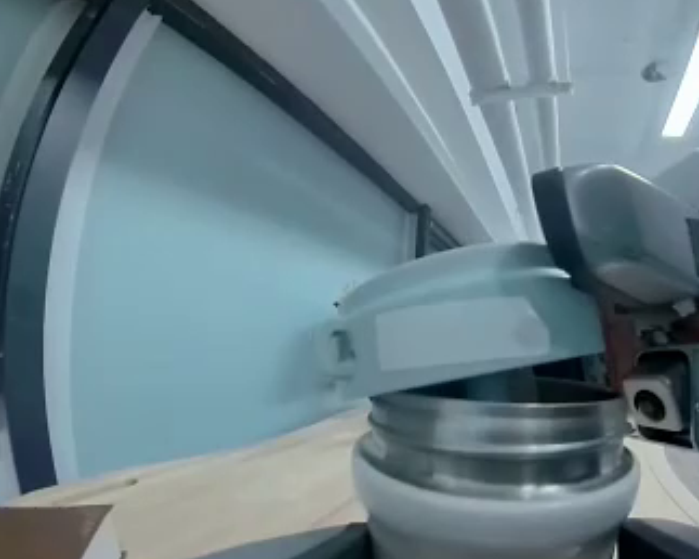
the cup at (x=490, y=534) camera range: 0.045 metres
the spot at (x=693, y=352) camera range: 0.091 metres
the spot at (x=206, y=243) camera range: 1.005 metres
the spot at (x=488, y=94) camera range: 1.276 metres
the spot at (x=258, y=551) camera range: 0.065 metres
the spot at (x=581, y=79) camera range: 2.194 metres
